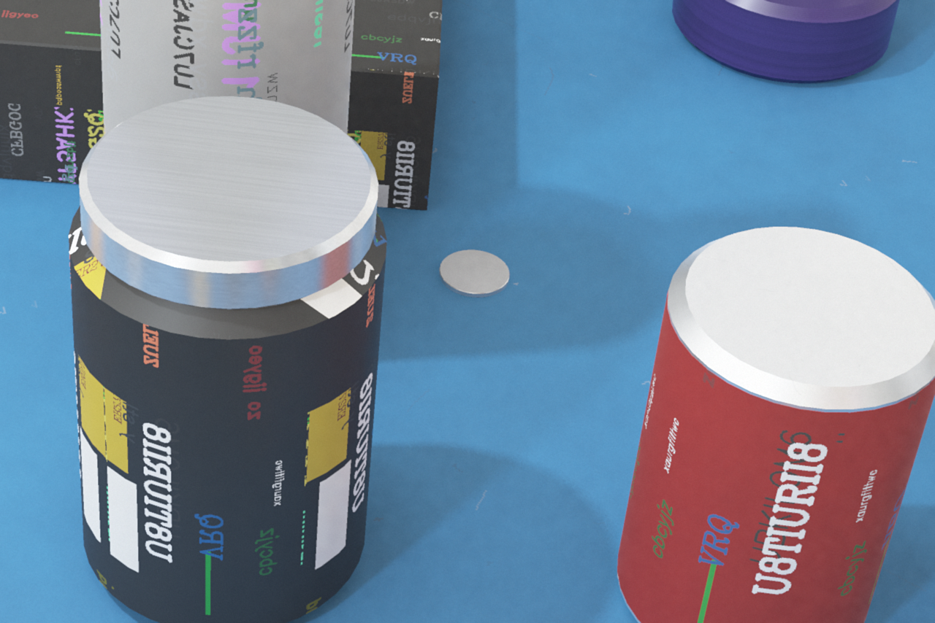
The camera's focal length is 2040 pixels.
Using depth, how far is the spot at pixel (248,381) from the can near (776,431)? -> 133 mm.
Can you tell me whether the can near (776,431) or the coin near (474,273) is closer to the camera? -> The can.
Depth check: which is nearer the camera, the spot at pixel (14,159) or the spot at pixel (131,511)? -> The spot at pixel (131,511).
What's the depth to the jar near (226,358)? -> 501 mm.
What's the camera depth reading for the spot at pixel (248,381)? -> 507 mm.
Distance of the spot at pixel (142,221) from the lens? -> 497 mm.
Tell me the distance from the viewpoint to the spot at pixel (653,587). -> 570 mm.
How far apart, point to point, are the spot at pixel (142,221) and the jar near (226,358)? -> 39 mm.
